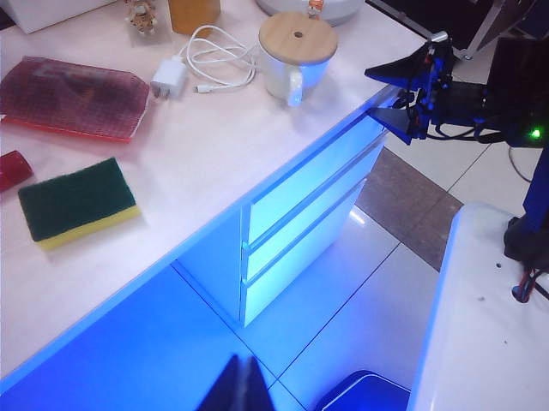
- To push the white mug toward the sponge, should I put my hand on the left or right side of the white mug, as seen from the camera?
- right
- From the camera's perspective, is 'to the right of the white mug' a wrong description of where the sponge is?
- yes
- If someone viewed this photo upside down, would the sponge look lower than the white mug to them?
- no
